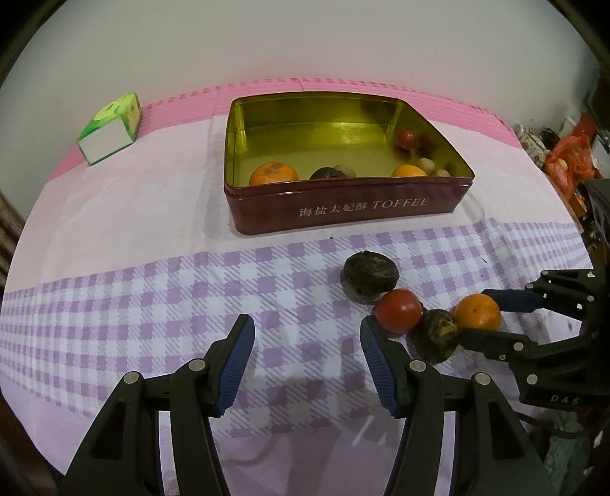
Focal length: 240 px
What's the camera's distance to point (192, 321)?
14.9 centimetres

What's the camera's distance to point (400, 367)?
7.5 centimetres

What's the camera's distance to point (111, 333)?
13.5 centimetres

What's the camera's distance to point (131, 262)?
16.8 centimetres

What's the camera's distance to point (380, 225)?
20.1 centimetres

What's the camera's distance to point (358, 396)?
13.2 centimetres

